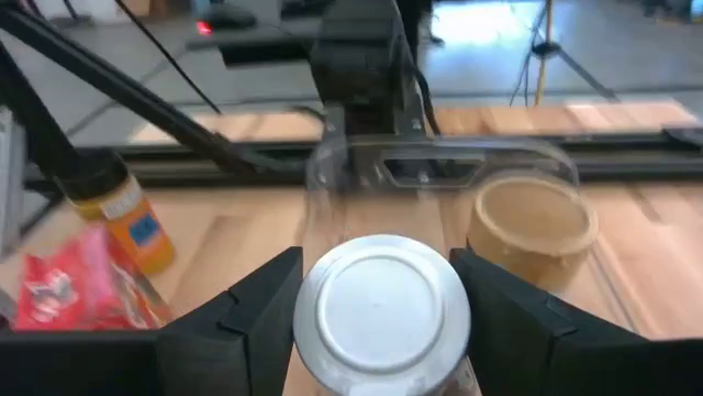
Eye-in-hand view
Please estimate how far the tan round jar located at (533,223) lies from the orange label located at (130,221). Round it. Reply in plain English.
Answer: Going straight from the tan round jar located at (533,223) to the orange label located at (130,221) covers 29 cm.
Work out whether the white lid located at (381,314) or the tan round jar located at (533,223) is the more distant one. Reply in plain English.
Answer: Out of the white lid located at (381,314) and the tan round jar located at (533,223), the one further from the camera is the tan round jar.
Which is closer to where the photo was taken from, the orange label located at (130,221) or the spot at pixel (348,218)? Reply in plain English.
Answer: Between the orange label located at (130,221) and the spot at pixel (348,218), the one closer to the camera is the orange label located at (130,221).
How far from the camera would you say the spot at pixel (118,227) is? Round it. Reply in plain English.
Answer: The estimated depth of the spot at pixel (118,227) from the camera is 28 cm.
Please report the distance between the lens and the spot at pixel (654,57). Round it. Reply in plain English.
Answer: The camera sees the spot at pixel (654,57) at a depth of 267 cm.
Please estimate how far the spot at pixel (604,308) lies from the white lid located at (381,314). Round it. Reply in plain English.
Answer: As the crow flies, the spot at pixel (604,308) to the white lid located at (381,314) is 25 cm.
